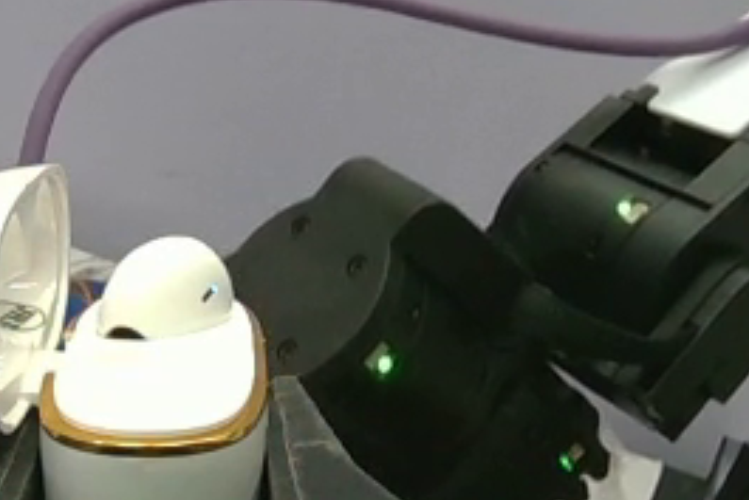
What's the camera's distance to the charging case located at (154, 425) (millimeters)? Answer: ~107mm.
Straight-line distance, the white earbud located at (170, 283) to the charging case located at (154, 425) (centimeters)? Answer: ~2.6cm.
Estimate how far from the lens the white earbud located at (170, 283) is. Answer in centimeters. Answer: ~12.9cm.
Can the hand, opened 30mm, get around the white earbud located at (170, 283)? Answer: Yes.
